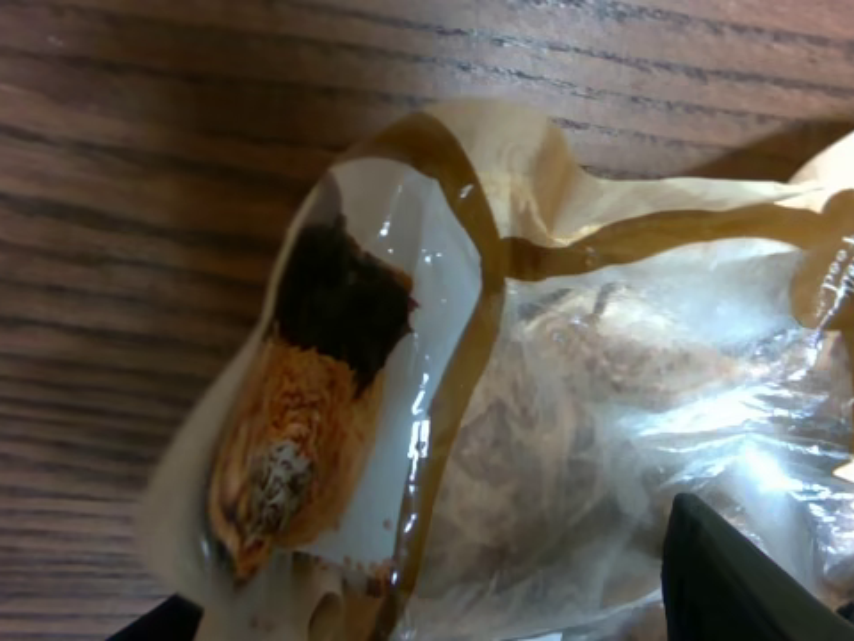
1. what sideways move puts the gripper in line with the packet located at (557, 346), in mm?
12 millimeters right.
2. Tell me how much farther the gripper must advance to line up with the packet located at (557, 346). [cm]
1.4 centimeters.
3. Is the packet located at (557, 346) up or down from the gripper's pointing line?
Up.
